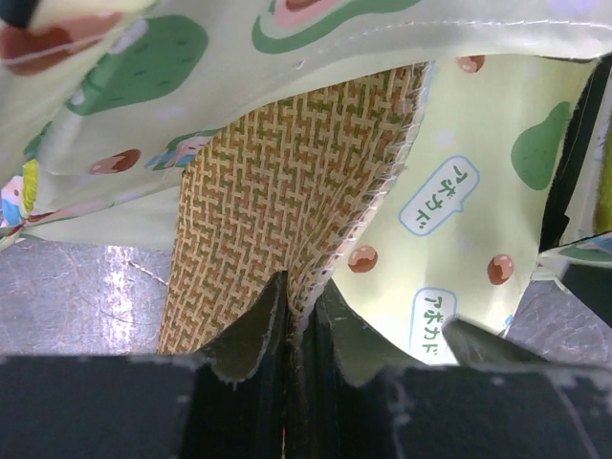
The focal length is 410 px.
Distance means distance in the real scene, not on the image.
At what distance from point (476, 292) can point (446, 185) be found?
5.8cm

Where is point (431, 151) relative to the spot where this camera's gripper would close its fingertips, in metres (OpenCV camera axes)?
(0.065, -0.058, 0.060)

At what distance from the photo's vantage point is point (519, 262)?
0.21m

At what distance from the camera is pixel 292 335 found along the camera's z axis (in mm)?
109

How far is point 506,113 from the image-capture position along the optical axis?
0.677 feet

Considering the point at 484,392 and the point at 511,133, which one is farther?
the point at 511,133

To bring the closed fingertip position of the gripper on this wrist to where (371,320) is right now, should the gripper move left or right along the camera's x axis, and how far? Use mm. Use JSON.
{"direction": "right", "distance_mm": 35}

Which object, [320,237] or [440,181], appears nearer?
[320,237]

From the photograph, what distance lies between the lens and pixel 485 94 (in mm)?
206

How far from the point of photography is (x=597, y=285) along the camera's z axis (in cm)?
19.8

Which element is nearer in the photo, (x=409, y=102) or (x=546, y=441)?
(x=546, y=441)

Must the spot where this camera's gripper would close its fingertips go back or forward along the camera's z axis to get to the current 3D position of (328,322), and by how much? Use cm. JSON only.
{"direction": "back", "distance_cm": 5.3}

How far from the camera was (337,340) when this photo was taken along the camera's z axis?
0.09m

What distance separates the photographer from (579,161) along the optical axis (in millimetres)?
215

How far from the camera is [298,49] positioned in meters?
0.09

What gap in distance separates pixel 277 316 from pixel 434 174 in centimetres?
13.9

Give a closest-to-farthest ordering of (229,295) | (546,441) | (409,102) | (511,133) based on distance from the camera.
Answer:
(546,441) → (409,102) → (229,295) → (511,133)

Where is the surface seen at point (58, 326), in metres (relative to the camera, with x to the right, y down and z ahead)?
(-0.130, 0.051, 0.216)

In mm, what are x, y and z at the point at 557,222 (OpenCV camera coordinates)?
(133, -4, 216)

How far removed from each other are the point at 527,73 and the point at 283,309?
0.596 feet

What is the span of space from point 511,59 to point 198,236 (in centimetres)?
17.4

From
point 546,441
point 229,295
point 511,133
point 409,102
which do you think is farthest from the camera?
point 511,133

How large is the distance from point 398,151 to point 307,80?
0.096 feet

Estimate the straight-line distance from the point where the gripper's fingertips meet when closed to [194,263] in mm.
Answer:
48

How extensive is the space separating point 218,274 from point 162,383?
0.13 m

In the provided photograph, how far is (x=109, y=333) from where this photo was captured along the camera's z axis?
222 millimetres

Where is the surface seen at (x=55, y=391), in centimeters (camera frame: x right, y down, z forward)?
(-2.0, 1.3, 3.2)
